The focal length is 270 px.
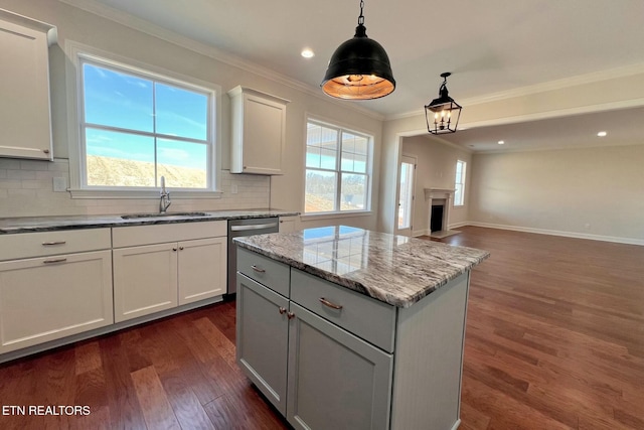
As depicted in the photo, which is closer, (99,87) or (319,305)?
(319,305)

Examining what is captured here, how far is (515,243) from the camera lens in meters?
6.82

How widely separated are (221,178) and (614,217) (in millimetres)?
10099

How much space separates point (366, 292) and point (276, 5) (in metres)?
2.55

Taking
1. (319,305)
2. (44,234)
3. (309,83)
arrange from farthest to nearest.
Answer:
(309,83)
(44,234)
(319,305)

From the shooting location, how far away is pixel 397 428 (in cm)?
96

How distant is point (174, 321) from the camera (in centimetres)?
247

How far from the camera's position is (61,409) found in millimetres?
1476

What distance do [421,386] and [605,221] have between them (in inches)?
390

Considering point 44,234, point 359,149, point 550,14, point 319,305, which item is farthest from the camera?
point 359,149

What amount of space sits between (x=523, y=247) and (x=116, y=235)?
7.66 metres

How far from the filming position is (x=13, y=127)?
191cm

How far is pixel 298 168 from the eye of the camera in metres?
4.12

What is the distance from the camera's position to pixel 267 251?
1.39 meters

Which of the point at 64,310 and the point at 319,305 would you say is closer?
the point at 319,305

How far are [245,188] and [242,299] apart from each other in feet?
6.90

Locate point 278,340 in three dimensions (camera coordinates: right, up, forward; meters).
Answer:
(-0.23, -0.65, 1.39)

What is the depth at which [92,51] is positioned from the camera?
237cm

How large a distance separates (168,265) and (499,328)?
309cm

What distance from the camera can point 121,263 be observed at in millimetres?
2156

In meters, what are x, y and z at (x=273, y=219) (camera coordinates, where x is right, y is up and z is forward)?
(-0.57, -0.05, 3.13)

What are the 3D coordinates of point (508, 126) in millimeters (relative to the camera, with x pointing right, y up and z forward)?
(3972, 1884, 5742)
